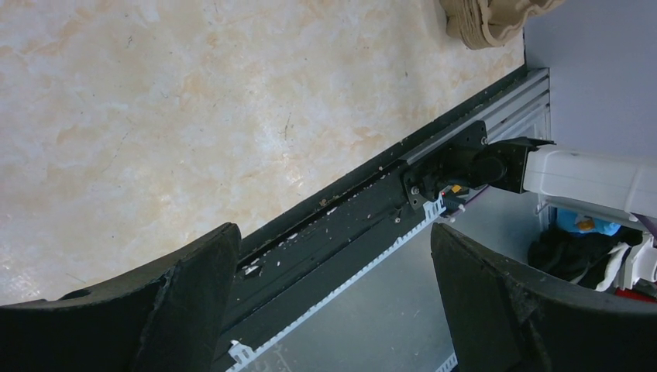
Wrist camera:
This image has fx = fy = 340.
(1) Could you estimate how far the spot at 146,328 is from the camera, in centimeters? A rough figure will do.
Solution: About 8 cm
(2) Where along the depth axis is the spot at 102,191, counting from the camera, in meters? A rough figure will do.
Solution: About 0.31 m
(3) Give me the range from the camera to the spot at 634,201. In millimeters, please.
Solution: About 334 mm
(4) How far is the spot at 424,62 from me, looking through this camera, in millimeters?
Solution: About 485 mm
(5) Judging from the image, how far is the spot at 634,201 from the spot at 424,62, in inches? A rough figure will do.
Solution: About 12 in
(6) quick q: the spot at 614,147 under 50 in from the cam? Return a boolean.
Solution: True
